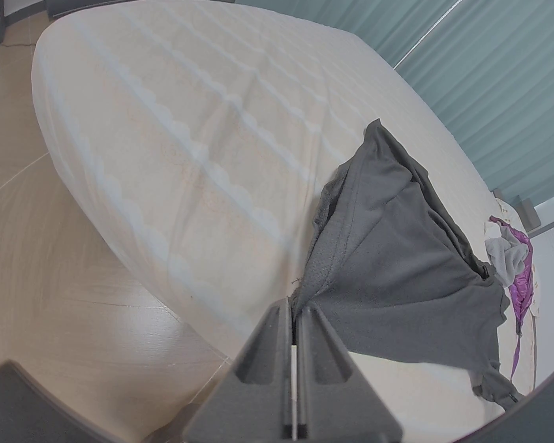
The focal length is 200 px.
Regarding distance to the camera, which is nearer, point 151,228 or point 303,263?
point 151,228

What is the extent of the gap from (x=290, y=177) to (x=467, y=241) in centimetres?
39.7

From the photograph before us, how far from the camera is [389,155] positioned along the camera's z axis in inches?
11.87

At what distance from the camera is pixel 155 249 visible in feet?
0.465

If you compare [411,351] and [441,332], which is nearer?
[411,351]

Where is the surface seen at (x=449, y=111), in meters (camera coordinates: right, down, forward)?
(1.261, -0.781, 1.058)

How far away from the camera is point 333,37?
0.593m

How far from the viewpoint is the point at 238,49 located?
10.08 inches

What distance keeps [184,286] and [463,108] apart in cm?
182.9

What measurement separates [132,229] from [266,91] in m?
0.227

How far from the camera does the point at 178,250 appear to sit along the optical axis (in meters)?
0.144

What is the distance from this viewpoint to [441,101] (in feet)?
3.440

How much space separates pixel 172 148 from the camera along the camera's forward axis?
0.159 m

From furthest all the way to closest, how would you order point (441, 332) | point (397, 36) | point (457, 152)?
1. point (397, 36)
2. point (457, 152)
3. point (441, 332)

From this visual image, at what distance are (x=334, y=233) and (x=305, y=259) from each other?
0.034 meters

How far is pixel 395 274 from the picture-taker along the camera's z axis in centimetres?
20.4

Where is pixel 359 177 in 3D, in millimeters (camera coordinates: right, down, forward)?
(100, -52, 233)

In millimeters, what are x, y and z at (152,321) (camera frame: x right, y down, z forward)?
(-300, 243, 433)

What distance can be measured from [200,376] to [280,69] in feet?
2.187

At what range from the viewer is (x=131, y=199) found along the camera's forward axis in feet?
0.460

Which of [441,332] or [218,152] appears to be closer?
[218,152]

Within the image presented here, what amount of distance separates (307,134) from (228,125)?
10.3 cm

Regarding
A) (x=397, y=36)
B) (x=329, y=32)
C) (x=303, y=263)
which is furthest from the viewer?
(x=397, y=36)
